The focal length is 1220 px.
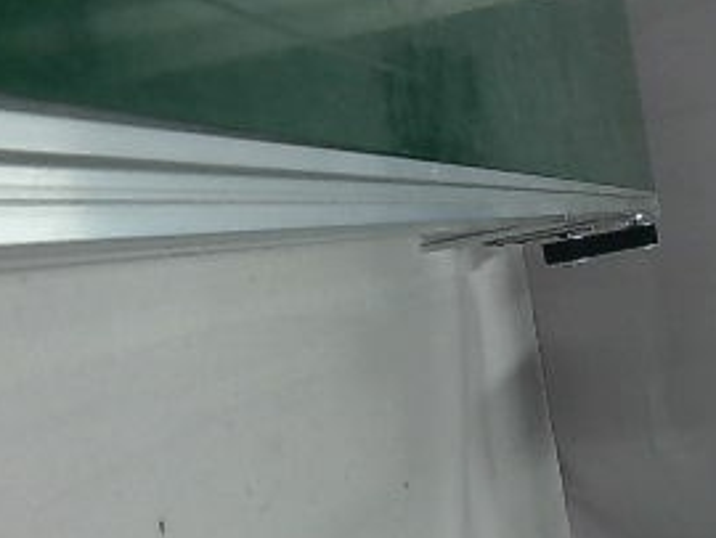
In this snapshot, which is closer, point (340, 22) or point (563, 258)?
point (340, 22)

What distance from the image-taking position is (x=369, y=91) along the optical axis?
0.341 metres

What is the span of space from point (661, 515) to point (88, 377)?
1093mm

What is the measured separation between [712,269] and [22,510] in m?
1.100

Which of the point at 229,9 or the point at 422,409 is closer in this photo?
the point at 229,9

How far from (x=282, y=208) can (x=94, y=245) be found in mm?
71

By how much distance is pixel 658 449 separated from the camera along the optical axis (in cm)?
149.3

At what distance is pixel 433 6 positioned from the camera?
16.83 inches

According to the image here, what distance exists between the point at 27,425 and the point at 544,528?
99.0cm

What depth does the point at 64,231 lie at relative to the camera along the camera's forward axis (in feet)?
0.600

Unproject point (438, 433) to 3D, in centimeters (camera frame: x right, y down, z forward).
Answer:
(7.1, 14.2, 106.3)

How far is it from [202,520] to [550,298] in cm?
94.4

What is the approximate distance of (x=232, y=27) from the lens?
0.837ft

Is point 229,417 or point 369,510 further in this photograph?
point 369,510

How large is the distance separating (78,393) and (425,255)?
1.960 feet

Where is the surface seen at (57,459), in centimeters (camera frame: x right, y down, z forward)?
(-12.4, 7.9, 52.9)

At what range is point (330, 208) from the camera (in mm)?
288

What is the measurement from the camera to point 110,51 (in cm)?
20.6

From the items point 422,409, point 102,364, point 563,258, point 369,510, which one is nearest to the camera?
point 102,364

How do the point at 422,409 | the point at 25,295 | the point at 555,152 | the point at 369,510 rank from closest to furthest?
the point at 25,295
the point at 555,152
the point at 369,510
the point at 422,409

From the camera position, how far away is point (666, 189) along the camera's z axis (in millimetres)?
1457

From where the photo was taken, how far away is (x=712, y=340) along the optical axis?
1.454m

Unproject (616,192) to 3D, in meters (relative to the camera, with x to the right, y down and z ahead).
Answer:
(0.186, -0.056, 0.869)
